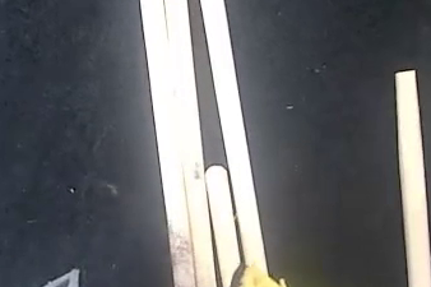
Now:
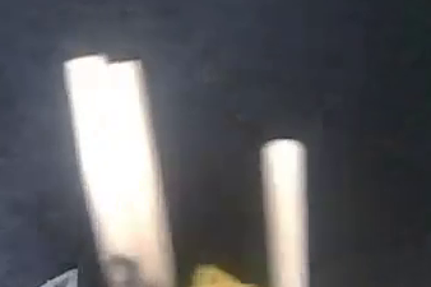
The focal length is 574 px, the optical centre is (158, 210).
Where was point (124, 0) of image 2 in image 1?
out of view
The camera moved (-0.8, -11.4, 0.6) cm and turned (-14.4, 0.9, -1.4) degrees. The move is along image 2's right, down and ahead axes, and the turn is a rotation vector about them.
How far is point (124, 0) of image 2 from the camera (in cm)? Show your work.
Match in image 1: out of view, so can't triangulate
Depth: about 11.1 cm
